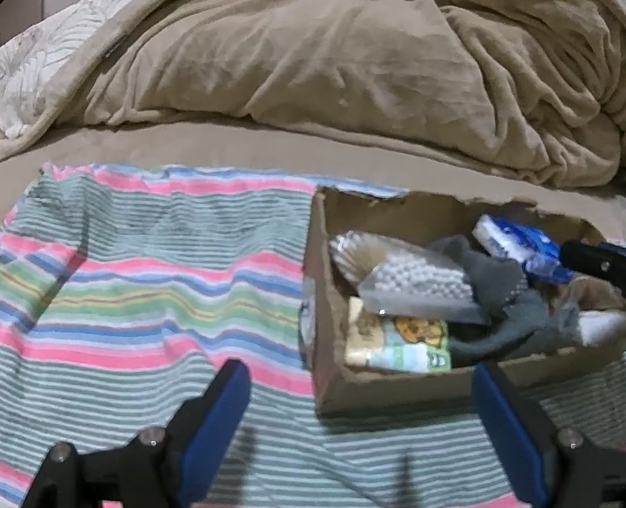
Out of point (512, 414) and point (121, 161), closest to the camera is point (512, 414).
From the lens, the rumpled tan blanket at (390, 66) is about 38.9 centimetres away.
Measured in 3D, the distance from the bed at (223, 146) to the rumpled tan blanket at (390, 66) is 22.6 centimetres.
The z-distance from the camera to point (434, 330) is 19.6 centimetres.
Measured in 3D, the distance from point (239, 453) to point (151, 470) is 9.6 centimetres.
